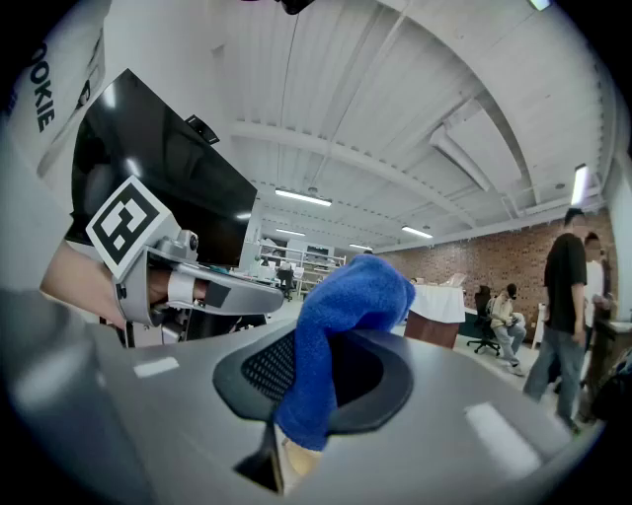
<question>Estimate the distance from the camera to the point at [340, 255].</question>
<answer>553 centimeters</answer>
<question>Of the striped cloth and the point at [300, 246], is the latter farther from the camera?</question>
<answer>not visible</answer>
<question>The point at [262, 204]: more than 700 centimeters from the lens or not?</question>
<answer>no</answer>
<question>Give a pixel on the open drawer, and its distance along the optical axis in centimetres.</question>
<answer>open drawer not visible</answer>
